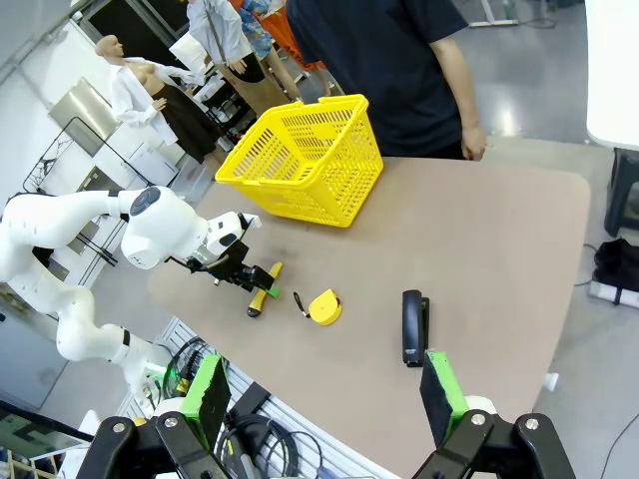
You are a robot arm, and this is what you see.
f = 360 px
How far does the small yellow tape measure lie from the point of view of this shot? Roughly 0.672 m.
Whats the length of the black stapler Roughly 0.119 m.
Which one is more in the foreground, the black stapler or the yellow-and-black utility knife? The black stapler.
